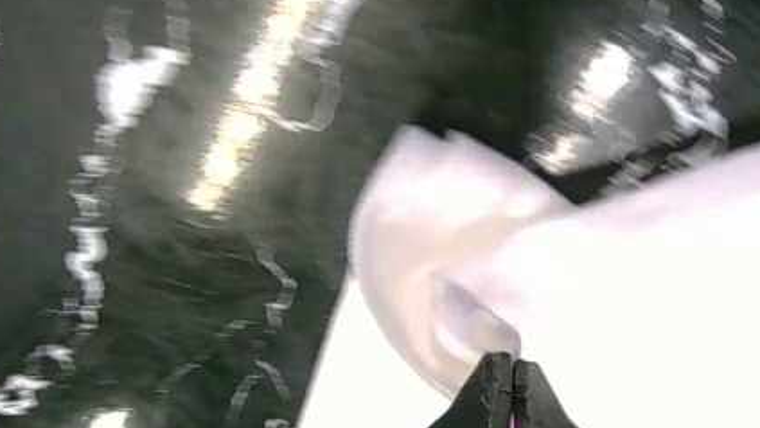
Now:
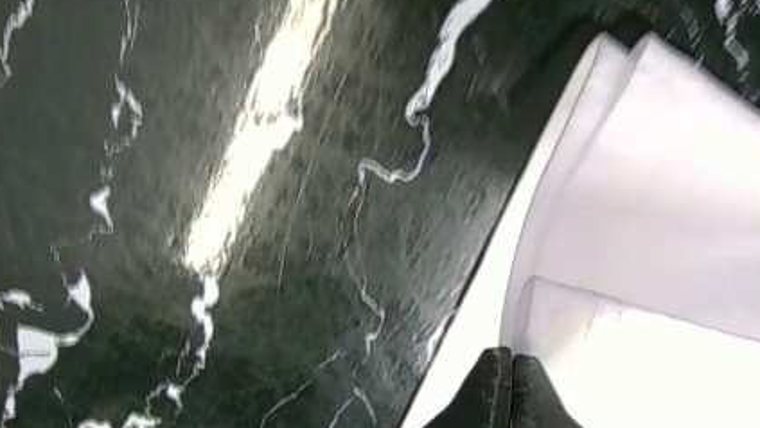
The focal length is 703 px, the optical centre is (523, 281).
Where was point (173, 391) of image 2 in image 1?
[58, 352]
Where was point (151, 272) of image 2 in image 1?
[23, 220]
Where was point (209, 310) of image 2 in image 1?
[96, 265]
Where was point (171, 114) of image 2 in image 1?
[31, 38]
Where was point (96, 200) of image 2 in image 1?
out of view
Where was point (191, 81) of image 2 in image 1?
[51, 0]
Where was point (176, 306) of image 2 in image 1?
[53, 259]
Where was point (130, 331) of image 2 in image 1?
[3, 284]
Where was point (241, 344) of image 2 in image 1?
[132, 305]
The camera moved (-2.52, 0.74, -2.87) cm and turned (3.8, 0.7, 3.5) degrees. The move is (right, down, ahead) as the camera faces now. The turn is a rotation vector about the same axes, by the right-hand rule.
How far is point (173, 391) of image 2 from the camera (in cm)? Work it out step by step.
In image 1: (58, 352)
Lens distortion: small
With the camera's turn undone = (58, 352) rotated by (-3.8, -0.7, -3.5) degrees = (47, 429)
Shift in x = 47 - 173 = -126 px
Pixels from centre = 47 - 523 = -476 px
Depth = (focal length * move right - pixels from centre * move ahead) / shift = (703 * (-2.52) - (-476) * (-2.87)) / (-126) = (-1771.56 - 1366.12) / (-126) = -3137.68 / (-126) = 24.9 cm
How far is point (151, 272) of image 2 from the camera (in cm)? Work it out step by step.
In image 1: (23, 220)
Lens distortion: too large to triangulate
Depth ~ 22.6 cm
